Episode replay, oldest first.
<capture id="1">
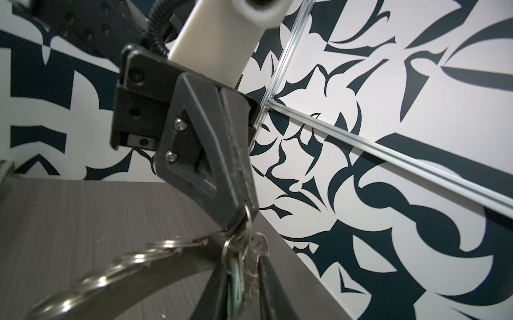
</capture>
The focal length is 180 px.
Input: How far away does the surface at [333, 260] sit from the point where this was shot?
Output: 56.8 centimetres.
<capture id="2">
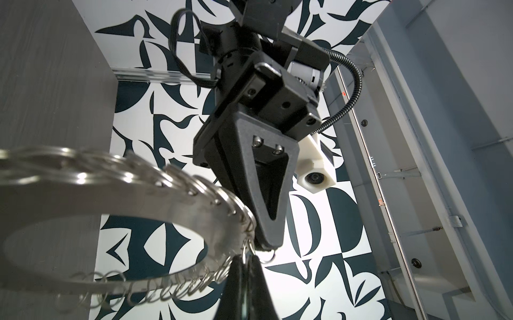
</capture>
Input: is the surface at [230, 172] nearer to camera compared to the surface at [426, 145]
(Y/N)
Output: Y.
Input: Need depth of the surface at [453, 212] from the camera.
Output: 167.9 centimetres.
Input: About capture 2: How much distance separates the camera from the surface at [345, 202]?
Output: 77.0 centimetres.
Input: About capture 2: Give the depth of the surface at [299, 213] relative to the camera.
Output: 70.6 centimetres.
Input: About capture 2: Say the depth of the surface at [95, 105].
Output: 51.6 centimetres.
